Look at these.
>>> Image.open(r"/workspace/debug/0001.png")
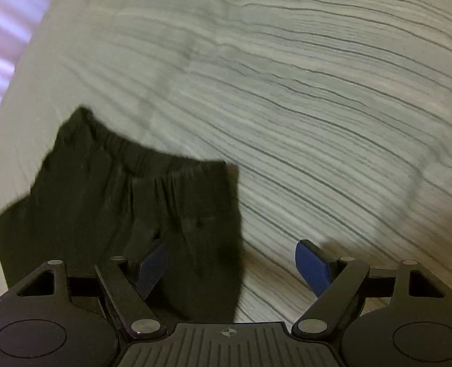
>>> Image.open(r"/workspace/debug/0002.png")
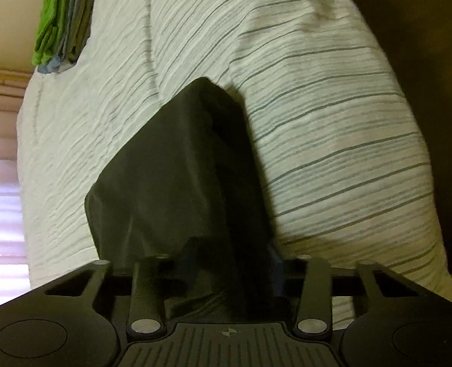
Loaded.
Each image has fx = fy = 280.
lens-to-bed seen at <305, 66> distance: 191 millimeters
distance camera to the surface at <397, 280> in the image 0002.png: 75 millimeters
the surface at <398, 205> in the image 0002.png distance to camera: 152 millimeters
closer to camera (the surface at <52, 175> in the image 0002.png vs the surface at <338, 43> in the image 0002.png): the surface at <338, 43> in the image 0002.png
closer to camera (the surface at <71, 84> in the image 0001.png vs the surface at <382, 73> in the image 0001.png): the surface at <382, 73> in the image 0001.png
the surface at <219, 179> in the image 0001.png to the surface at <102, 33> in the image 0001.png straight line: 443 millimeters
